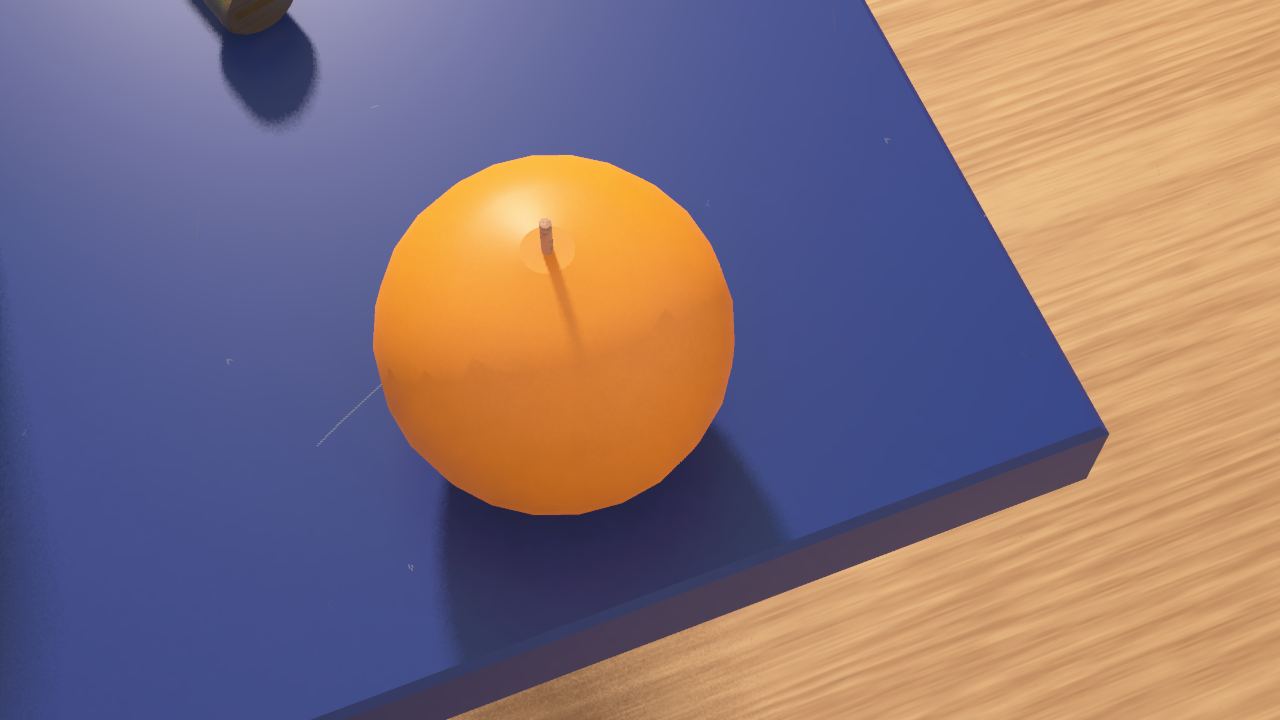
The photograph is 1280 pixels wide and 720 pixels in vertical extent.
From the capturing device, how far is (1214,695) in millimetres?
1259

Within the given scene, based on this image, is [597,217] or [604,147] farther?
[604,147]

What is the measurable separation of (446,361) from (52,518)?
0.115 m

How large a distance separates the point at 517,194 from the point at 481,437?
51mm

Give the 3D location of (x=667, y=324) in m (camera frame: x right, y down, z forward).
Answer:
(0.006, -0.007, 0.381)

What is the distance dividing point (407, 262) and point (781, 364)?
0.103 m

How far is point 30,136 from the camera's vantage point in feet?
1.574

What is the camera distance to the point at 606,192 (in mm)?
390

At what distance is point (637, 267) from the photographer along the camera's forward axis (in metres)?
0.381

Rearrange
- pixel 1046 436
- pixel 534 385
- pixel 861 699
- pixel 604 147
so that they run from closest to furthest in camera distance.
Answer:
pixel 534 385
pixel 1046 436
pixel 604 147
pixel 861 699

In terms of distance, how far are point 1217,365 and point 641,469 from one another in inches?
42.17

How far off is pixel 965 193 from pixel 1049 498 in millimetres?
890

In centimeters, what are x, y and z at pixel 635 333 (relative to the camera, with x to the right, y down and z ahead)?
(-0.1, -0.5, 37.7)

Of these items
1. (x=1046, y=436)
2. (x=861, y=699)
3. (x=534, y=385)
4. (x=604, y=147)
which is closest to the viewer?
(x=534, y=385)

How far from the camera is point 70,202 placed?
0.471 m

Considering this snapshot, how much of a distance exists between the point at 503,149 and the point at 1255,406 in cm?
100.9

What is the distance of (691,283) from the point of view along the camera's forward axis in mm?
388

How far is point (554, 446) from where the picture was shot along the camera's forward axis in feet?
1.245

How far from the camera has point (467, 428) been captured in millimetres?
382

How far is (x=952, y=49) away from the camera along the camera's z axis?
4.949 ft

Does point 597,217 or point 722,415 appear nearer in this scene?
point 597,217

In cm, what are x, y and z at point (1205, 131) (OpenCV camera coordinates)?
(44.6, -18.0, 147.1)
